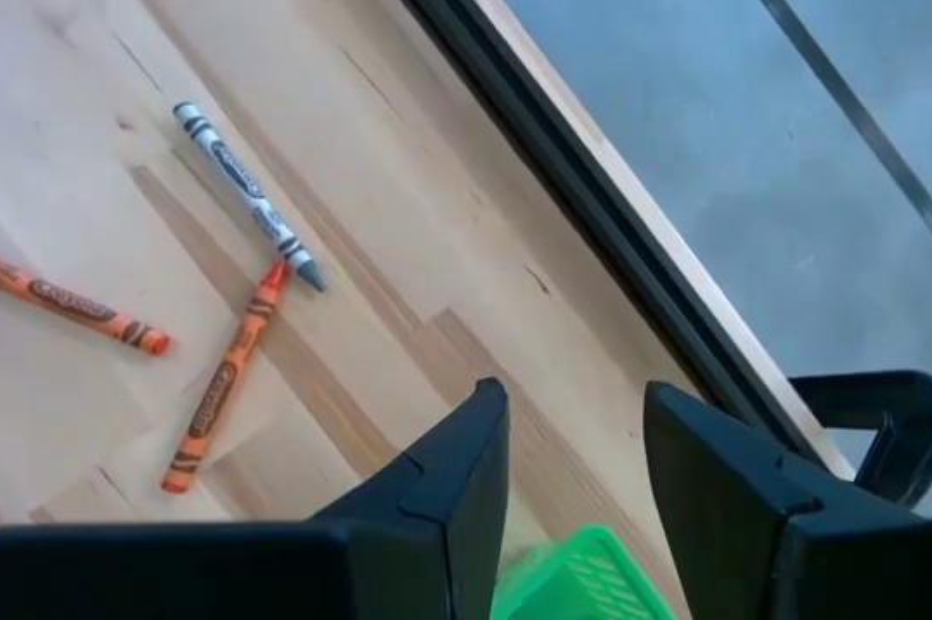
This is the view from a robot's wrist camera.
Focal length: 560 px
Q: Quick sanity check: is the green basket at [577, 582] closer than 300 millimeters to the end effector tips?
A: Yes
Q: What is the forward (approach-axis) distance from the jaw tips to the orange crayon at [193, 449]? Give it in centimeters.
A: ~7.6 centimeters
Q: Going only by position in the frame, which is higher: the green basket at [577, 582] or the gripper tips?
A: The gripper tips
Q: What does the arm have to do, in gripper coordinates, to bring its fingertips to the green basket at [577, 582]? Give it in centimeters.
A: 0.8 centimeters right, 13.2 centimeters down, 8.2 centimeters forward
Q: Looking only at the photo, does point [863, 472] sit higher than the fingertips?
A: No
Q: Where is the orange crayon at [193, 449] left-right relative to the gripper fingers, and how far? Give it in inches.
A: 5.3 inches left
